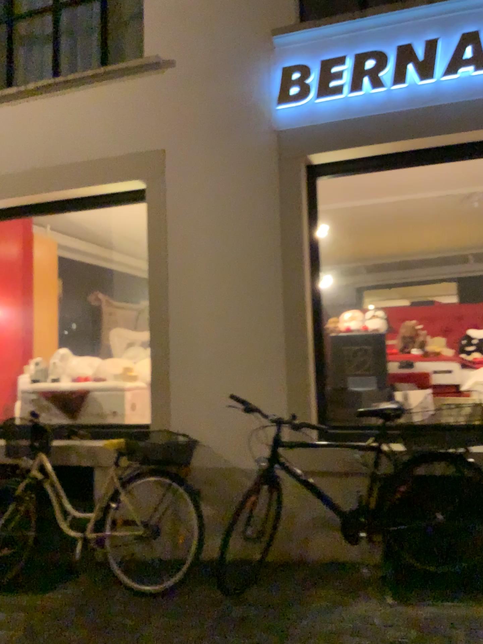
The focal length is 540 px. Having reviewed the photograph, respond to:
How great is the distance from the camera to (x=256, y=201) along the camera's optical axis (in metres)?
3.71

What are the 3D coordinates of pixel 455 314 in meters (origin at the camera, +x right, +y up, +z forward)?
(1.38, 0.00, 3.48)

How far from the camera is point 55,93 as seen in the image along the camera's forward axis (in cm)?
429

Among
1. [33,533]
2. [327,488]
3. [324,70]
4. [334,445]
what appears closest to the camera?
[334,445]

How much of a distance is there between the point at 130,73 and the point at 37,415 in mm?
2772

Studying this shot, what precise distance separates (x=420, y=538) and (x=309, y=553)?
2.29 feet

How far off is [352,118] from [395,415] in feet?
6.40

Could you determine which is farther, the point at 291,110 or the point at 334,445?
the point at 291,110

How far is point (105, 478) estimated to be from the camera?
385 cm

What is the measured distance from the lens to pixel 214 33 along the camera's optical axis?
3928mm

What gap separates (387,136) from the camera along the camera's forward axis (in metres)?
3.48

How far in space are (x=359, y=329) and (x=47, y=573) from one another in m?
2.69

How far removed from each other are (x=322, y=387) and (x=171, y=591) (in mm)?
1560

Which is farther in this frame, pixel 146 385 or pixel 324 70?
pixel 146 385

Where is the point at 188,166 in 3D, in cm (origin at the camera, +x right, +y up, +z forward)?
(-37, 107, 389)

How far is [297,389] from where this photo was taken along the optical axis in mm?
3502

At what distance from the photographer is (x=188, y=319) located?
3.79 metres

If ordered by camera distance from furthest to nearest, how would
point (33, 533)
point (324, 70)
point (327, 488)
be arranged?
point (33, 533)
point (324, 70)
point (327, 488)

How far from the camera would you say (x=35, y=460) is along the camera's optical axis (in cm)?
384

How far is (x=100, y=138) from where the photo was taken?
13.6 ft

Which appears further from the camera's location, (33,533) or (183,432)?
(33,533)

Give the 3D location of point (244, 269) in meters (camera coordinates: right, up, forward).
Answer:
(0.02, 0.31, 3.69)

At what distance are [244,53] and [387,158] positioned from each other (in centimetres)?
131
